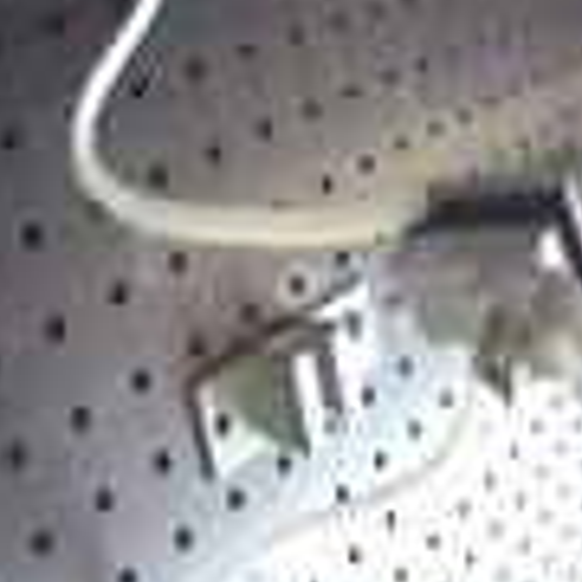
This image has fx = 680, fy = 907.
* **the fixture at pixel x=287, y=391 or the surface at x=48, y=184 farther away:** The fixture at pixel x=287, y=391
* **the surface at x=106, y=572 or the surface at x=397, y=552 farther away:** The surface at x=397, y=552
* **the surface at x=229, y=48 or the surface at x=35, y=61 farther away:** The surface at x=229, y=48
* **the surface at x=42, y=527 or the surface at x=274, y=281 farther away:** The surface at x=274, y=281
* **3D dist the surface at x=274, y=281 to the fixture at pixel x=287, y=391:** 4 cm
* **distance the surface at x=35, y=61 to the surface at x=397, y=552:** 23 cm
